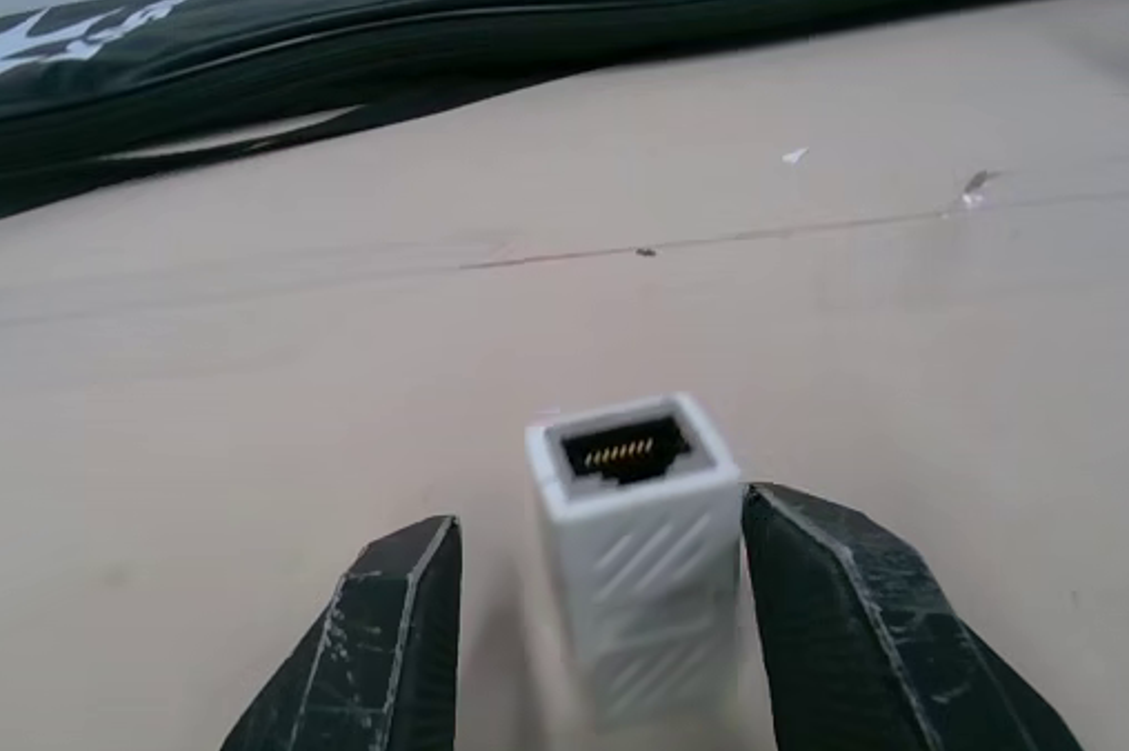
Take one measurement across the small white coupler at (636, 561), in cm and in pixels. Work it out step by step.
Actual size ≈ 2.2 cm
Edge pixels: (555, 579), (738, 540)
Size in pixels = √((738 - 555)² + (579 - 540)²) = 187 px
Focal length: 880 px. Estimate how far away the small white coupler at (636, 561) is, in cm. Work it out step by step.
Distance = focal length × actual size / size in pixels = 880 × 2.2 / 187 = 10.4 cm
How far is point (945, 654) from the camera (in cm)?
6.5
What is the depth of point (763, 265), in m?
0.196
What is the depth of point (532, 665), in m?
0.101
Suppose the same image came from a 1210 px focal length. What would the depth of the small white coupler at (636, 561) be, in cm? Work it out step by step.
Distance = focal length × actual size / size in pixels = 1210 × 2.2 / 187 = 14.2 cm
